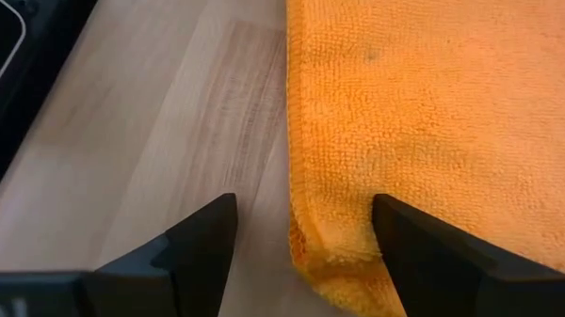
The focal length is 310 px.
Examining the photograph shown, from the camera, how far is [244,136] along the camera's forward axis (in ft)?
0.361

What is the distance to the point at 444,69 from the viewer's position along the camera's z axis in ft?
0.418

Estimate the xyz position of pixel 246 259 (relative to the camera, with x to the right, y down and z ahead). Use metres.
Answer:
(-0.012, 0.034, 0.102)

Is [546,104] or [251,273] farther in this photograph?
[546,104]

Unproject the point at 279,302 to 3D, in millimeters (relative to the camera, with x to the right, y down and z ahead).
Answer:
(-1, 47, 100)

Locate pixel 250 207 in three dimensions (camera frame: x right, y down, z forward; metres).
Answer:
(-0.011, 0.017, 0.105)

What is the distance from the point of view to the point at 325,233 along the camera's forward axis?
0.101 metres

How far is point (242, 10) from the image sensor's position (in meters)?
0.124

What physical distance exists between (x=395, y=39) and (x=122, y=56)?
11.0 cm

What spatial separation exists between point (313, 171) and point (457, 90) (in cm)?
7.1

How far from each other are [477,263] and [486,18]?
0.122m

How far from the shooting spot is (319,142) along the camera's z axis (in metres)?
0.111

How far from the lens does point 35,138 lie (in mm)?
109

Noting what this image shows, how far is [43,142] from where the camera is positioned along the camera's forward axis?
0.108 metres

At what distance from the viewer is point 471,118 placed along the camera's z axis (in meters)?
0.121

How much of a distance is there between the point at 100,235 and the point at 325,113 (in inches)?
3.52

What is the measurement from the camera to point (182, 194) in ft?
0.341

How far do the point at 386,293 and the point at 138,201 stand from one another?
89mm

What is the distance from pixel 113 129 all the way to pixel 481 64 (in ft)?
0.492
